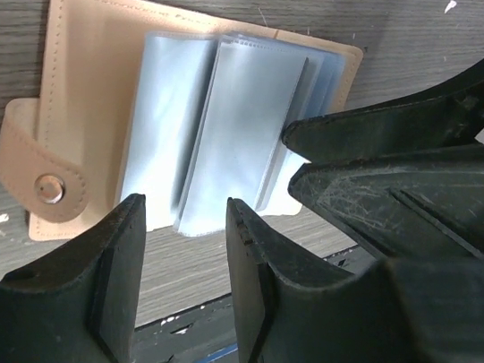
Tell me the along-axis distance from the gripper's tips to the tan card holder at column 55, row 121. [centimetres] No need to be exact. Don't use digits.
Two centimetres.
